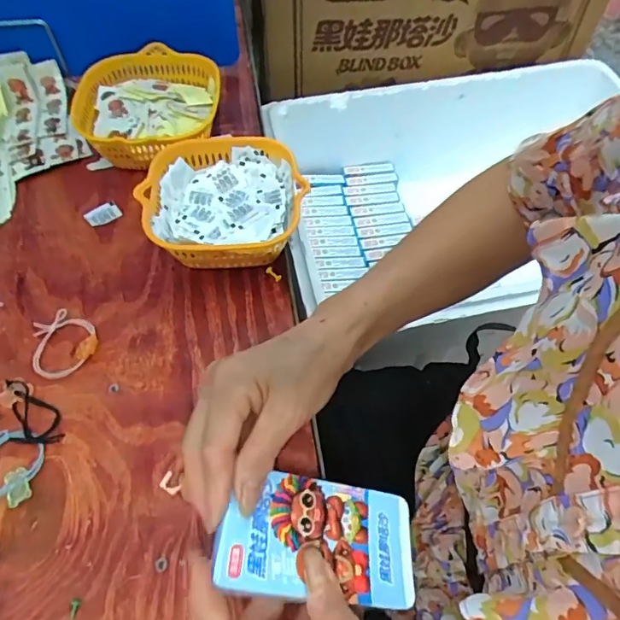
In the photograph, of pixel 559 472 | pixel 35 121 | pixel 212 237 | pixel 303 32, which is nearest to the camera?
pixel 559 472

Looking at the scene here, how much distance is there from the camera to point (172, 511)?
0.342 metres

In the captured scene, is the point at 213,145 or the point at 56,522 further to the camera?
the point at 213,145

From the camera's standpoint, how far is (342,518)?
0.296 metres

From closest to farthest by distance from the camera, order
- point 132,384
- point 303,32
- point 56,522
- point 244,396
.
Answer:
point 244,396 < point 56,522 < point 132,384 < point 303,32

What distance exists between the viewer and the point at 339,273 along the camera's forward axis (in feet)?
2.386

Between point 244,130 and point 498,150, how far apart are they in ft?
1.579

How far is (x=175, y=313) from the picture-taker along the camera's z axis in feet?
1.413

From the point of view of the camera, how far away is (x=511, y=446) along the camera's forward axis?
0.739 ft

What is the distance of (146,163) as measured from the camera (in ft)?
1.662

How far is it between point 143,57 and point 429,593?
58.6 cm

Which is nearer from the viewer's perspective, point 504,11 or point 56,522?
point 56,522

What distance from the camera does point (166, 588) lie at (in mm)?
319

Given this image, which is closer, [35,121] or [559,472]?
[559,472]

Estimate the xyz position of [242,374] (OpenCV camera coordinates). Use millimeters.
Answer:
(-38, 37, 273)

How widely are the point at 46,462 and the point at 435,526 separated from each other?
11.65 inches

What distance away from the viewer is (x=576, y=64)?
733mm

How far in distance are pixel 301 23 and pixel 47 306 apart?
629mm

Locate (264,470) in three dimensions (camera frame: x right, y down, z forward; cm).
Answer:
(-2.6, 9.2, 27.5)

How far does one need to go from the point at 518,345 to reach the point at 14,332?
40.5cm

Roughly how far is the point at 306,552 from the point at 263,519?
3.0 cm

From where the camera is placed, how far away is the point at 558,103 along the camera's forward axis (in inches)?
30.35

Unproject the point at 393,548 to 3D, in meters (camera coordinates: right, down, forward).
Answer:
(0.052, 0.149, 0.298)
